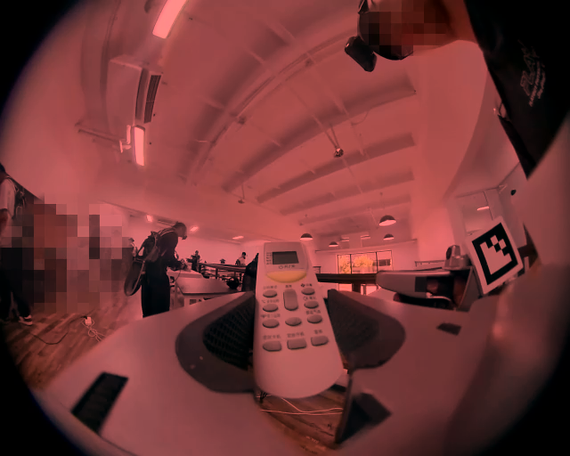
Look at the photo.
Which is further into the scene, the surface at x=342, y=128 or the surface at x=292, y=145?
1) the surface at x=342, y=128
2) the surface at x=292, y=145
2)
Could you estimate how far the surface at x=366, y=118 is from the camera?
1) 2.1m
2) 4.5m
1)
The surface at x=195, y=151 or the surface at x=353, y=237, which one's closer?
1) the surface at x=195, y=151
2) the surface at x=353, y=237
1)
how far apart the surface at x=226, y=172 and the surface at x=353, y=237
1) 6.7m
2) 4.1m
1)
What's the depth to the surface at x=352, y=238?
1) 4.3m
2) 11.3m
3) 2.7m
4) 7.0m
4)
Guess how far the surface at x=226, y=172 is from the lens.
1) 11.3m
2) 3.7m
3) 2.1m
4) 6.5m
2)
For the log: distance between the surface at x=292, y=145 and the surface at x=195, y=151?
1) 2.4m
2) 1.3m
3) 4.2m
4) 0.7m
1)
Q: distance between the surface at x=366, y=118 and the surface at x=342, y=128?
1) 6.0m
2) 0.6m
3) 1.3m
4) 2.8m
2)
